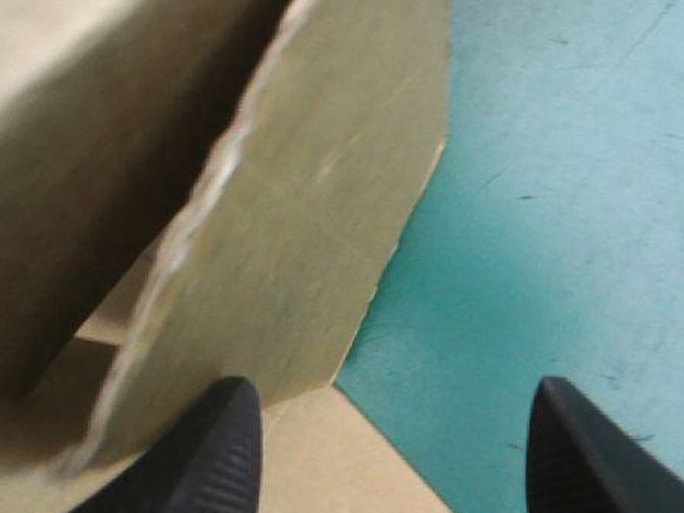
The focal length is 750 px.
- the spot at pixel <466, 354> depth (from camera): 0.27 metres
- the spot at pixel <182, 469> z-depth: 0.09 metres
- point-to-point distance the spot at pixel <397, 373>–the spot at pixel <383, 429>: 0.02 metres
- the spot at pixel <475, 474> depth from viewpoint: 0.27 metres
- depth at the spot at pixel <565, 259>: 0.26 metres
